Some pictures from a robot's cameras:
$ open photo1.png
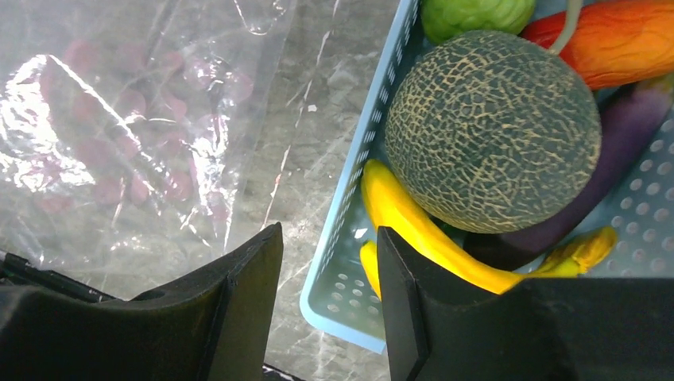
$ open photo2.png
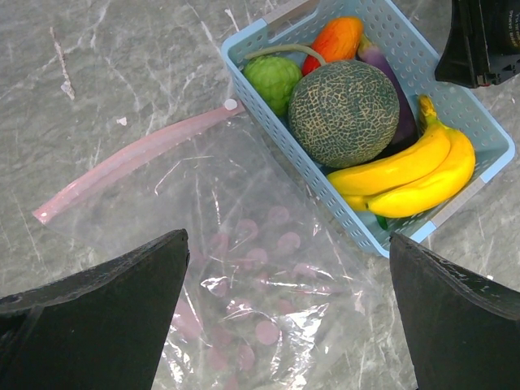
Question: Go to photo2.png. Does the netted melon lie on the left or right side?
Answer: Right.

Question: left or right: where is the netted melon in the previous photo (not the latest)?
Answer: Right.

